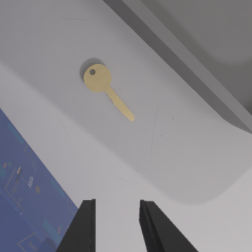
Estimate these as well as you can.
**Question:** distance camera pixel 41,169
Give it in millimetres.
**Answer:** I'd say 178 millimetres.

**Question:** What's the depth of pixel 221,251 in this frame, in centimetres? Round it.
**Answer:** The camera is 24 centimetres from pixel 221,251.

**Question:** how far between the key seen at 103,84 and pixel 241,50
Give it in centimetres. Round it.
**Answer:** Approximately 10 centimetres.

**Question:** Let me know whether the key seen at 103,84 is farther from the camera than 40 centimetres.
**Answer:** No

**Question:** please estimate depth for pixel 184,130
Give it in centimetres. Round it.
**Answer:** It's about 20 centimetres away.

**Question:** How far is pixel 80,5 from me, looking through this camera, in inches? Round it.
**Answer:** About 7 inches from the camera.

